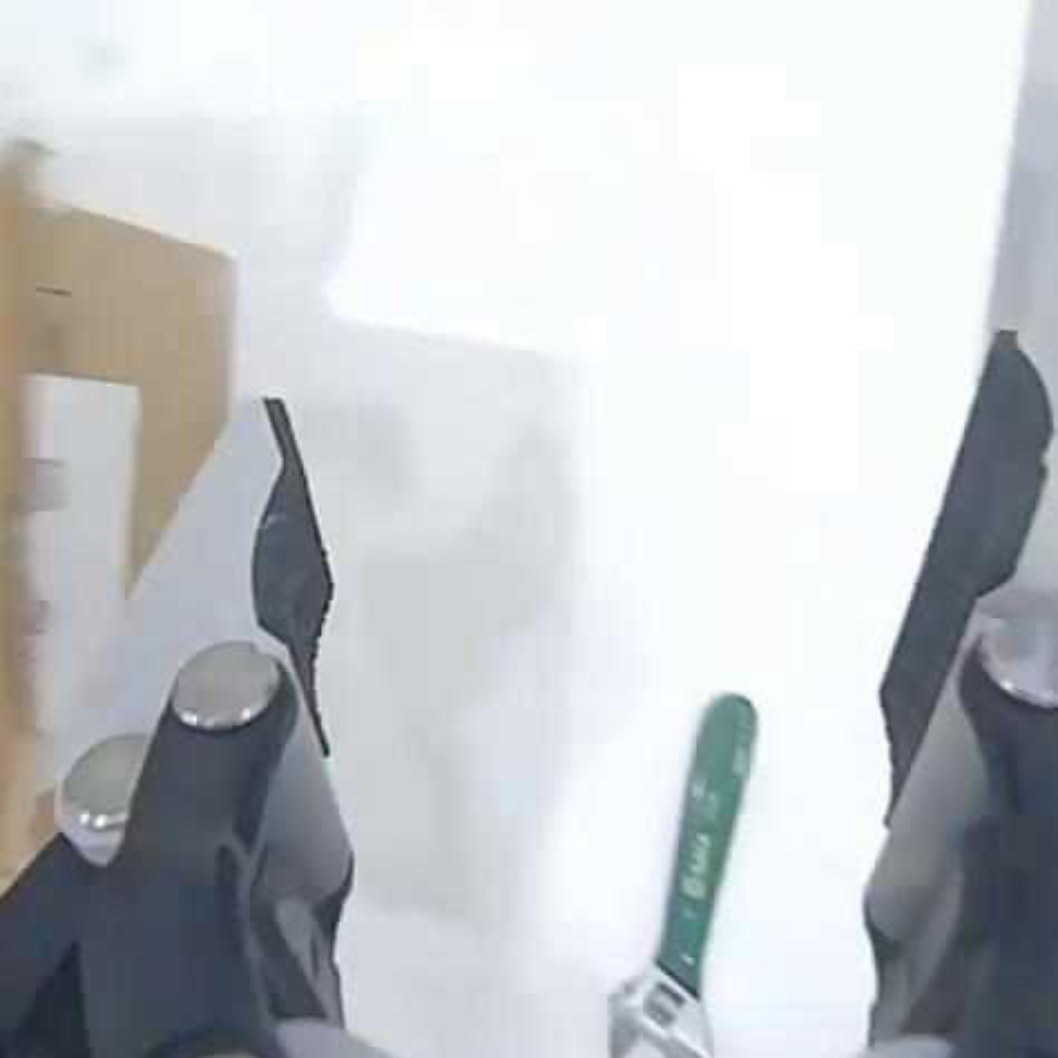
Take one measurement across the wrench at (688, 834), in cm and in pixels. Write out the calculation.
Real size ~ 13.4 cm
Edge pixels: (657, 1056), (706, 709)
Size in pixels = sqrt((706 - 657)**2 + (1056 - 709)**2) = 350 px
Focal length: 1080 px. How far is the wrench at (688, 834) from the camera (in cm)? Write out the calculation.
Depth = focal length * real size / size in pixels = 1080 * 13.4 / 350 = 41.3 cm
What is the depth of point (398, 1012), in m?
0.42
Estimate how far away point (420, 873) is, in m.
0.42
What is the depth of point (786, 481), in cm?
40.3
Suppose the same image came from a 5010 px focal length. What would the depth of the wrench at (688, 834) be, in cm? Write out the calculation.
Depth = focal length * real size / size in pixels = 5010 * 13.4 / 350 = 191.8 cm
